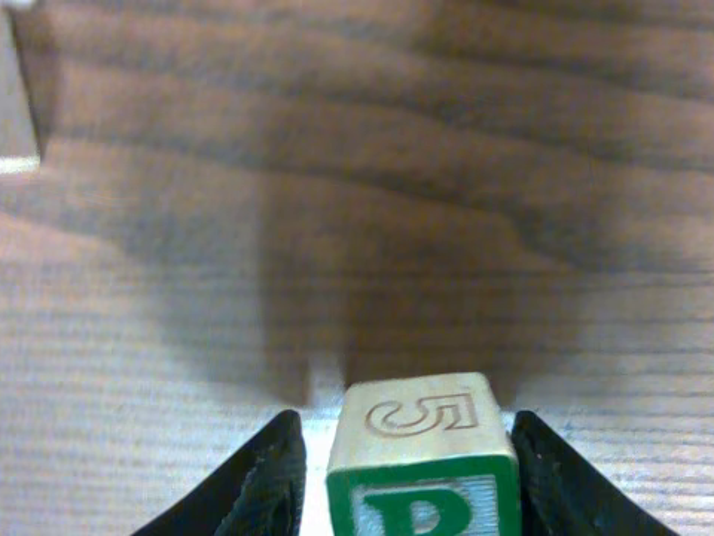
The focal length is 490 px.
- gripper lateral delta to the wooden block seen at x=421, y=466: 0.4 centimeters right.
